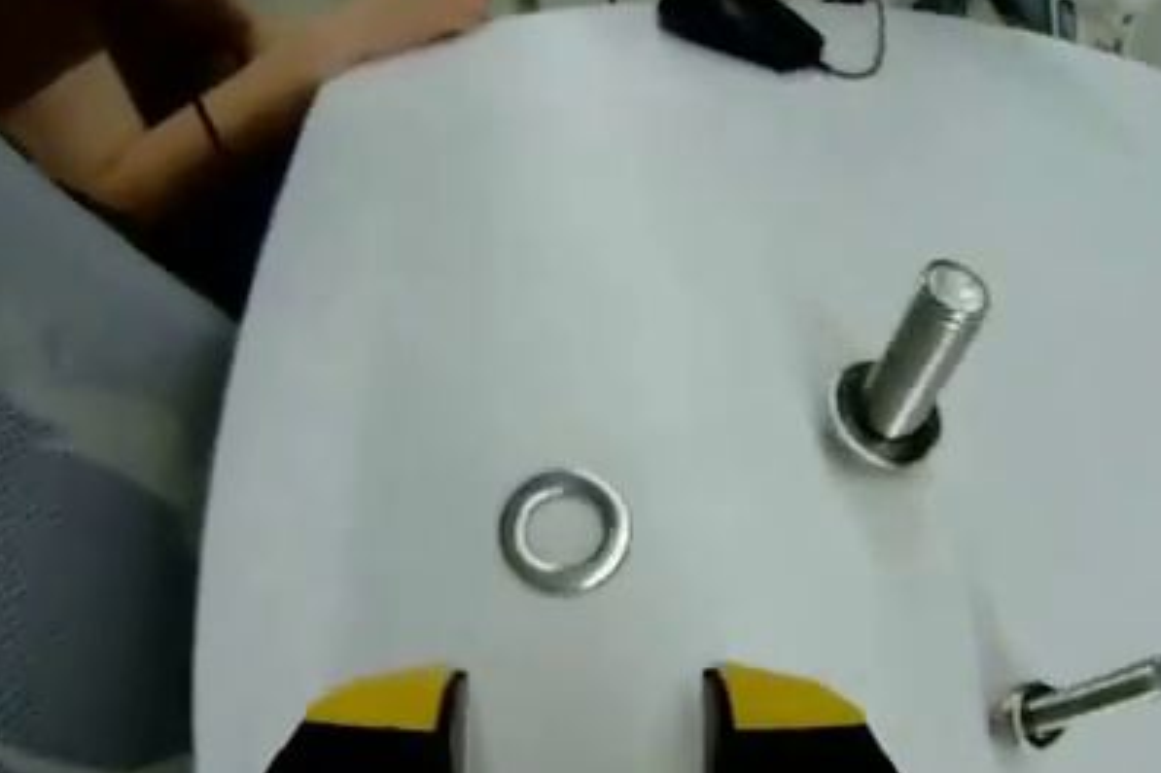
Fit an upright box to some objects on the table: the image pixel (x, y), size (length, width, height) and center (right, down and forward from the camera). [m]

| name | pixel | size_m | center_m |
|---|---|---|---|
| silver metal bolt | [885, 409] | [0.033, 0.023, 0.067] | [0.085, -0.001, 0.148] |

